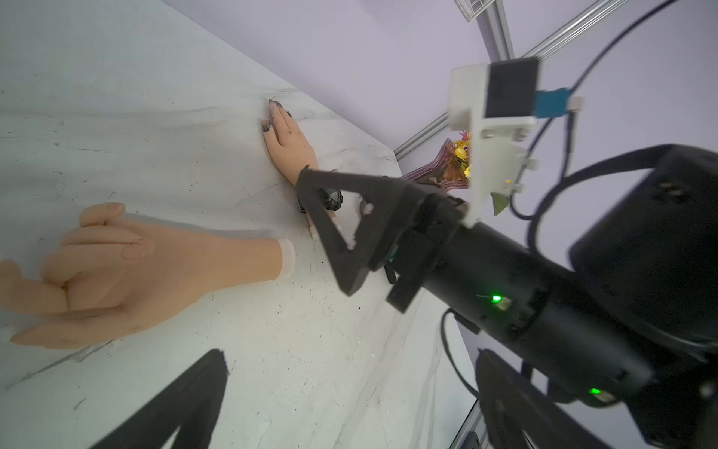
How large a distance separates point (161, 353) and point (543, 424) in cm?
26.4

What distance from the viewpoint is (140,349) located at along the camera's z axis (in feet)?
0.673

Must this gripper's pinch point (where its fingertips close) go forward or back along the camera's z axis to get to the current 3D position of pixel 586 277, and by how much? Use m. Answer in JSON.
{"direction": "forward", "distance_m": 0.020}

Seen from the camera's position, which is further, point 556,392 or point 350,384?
point 350,384

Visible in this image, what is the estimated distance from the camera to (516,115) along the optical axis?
0.456ft

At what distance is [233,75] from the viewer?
420 millimetres

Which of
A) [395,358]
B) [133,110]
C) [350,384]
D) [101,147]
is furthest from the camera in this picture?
[395,358]

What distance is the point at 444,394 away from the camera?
1.674ft

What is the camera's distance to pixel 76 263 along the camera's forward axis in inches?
6.49

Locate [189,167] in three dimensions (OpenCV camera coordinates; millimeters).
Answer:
(-193, -60, 299)

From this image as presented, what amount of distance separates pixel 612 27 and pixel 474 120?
0.840m

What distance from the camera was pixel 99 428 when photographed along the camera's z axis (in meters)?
0.173

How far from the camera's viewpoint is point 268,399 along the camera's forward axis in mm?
260

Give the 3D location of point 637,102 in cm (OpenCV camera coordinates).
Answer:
(66.7, -26.1, 58.9)

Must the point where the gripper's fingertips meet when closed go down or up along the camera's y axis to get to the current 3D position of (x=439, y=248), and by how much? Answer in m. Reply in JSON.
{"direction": "up", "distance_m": 0.036}

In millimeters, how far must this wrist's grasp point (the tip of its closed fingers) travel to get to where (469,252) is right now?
92

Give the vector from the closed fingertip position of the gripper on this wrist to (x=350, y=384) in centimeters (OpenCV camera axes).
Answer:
(-0.3, 16.0, 25.1)

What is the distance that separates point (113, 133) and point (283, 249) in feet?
0.654

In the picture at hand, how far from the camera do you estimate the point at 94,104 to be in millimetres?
249

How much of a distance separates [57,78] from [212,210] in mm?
171

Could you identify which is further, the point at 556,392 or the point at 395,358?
the point at 395,358

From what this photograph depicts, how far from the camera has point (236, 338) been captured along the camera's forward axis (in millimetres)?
262

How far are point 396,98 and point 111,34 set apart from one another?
58.8cm

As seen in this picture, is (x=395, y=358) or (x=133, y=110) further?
(x=395, y=358)

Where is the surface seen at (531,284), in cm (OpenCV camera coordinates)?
(9.7, 3.2, 13.7)

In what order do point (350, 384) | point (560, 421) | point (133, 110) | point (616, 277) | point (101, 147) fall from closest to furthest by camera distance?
point (560, 421) → point (616, 277) → point (101, 147) → point (133, 110) → point (350, 384)

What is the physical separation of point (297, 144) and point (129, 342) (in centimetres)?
30.8
